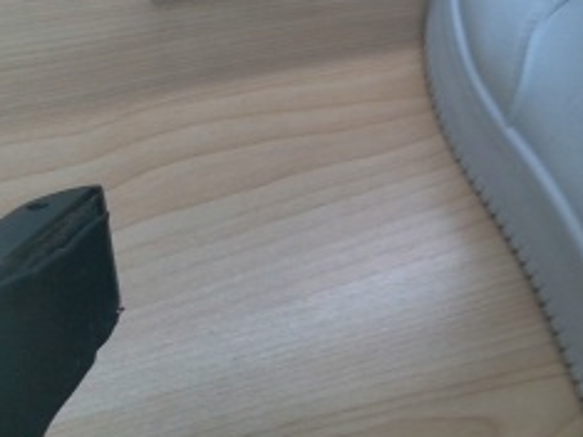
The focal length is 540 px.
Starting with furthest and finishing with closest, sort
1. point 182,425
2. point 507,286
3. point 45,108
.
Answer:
1. point 45,108
2. point 507,286
3. point 182,425

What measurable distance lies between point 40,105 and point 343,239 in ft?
0.39

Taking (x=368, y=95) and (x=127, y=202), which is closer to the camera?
(x=127, y=202)

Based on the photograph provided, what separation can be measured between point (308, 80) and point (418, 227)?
7.6 centimetres

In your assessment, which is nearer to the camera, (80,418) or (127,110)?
(80,418)

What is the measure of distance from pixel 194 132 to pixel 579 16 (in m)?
0.13

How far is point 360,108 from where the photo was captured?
0.21 m

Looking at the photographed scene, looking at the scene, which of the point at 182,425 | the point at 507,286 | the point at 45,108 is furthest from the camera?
the point at 45,108

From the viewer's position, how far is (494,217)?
0.621ft

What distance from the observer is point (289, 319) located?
16.9 centimetres

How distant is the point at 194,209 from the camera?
0.19 m

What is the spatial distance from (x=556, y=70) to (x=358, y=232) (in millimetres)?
81

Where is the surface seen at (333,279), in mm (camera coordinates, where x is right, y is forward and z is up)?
(14, 176, -20)

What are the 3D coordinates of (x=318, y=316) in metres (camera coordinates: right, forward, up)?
(0.009, 0.169, -0.031)

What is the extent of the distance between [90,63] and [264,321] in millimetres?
124

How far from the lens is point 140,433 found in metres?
0.15

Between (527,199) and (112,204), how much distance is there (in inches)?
5.35

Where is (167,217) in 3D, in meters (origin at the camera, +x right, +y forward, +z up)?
(-0.041, 0.184, 0.000)

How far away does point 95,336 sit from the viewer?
86 millimetres

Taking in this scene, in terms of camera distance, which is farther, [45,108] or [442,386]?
[45,108]

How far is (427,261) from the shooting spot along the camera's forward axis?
0.592 feet

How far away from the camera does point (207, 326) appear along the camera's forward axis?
0.546 ft

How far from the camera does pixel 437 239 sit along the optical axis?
0.606 feet
